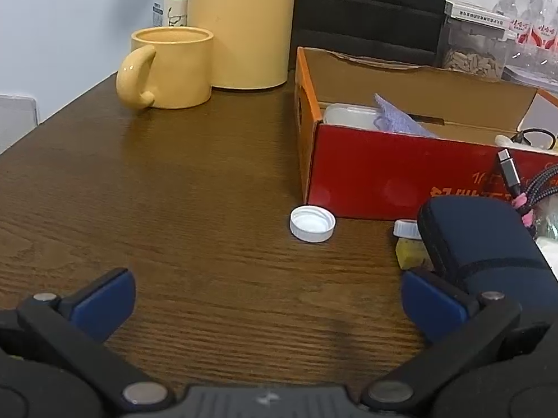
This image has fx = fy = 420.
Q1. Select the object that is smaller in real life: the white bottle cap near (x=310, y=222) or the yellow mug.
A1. the white bottle cap

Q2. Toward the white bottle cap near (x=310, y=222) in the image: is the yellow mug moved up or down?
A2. down

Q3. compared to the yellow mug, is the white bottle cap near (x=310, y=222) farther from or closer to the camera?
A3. closer

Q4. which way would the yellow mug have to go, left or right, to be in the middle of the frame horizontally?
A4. right

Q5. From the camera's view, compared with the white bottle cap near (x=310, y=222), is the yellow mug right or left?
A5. left

